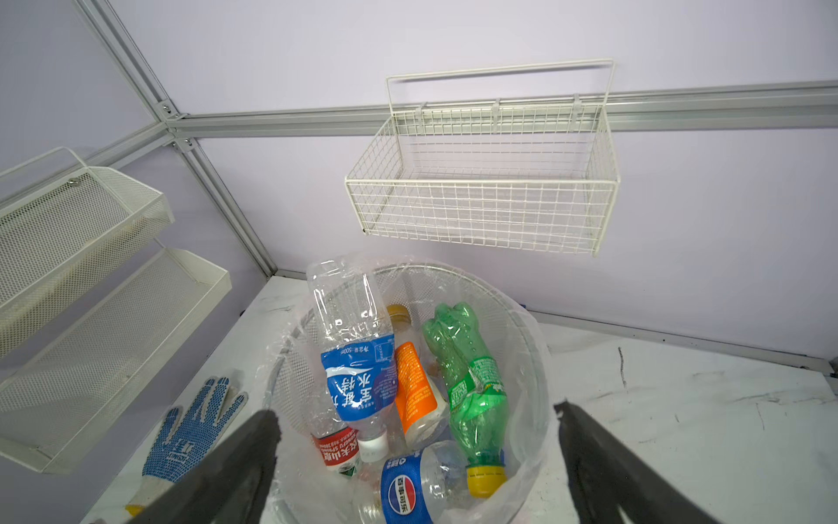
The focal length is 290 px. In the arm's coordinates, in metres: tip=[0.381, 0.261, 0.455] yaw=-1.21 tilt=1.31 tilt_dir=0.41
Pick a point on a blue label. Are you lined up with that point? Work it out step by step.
Blue label: at (358, 381)
Where the gripper would land if lowered vertically: below the image
Gap right in the image ≈ -0.087 m
Gap up in the image ≈ 0.104 m
Image right, in the arm's axes = (cos(yaw), sin(yaw)) = (cos(-1.21), sin(-1.21)) = (0.353, -0.936)
Image up, in the arm's axes = (-sin(yaw), cos(yaw)) = (0.936, 0.353)
Move = gap right · image right + gap up · image up = -0.087 · (0.353, -0.936) + 0.104 · (0.936, 0.353) = (0.067, 0.118) m
Target = tip + move = (0.381, 0.261) + (0.067, 0.118) = (0.448, 0.379) m
Length of the move = √(0.067² + 0.118²) = 0.136 m
Lined up (within 0.02 m)? 0.136 ≥ 0.02, so no
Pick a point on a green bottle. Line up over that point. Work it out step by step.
Green bottle: at (472, 381)
Where the gripper would land if lowered vertically: below the image
Gap right in the image ≈ 0.025 m
Gap up in the image ≈ 0.088 m
Image right, in the arm's axes = (cos(yaw), sin(yaw)) = (cos(-1.21), sin(-1.21)) = (0.353, -0.936)
Image up, in the arm's axes = (-sin(yaw), cos(yaw)) = (0.936, 0.353)
Move = gap right · image right + gap up · image up = 0.025 · (0.353, -0.936) + 0.088 · (0.936, 0.353) = (0.091, 0.008) m
Target = tip + move = (0.381, 0.261) + (0.091, 0.008) = (0.472, 0.269) m
Length of the move = √(0.091² + 0.008²) = 0.091 m
Lined up already (within 0.02 m)? 0.091 ≥ 0.02, so no
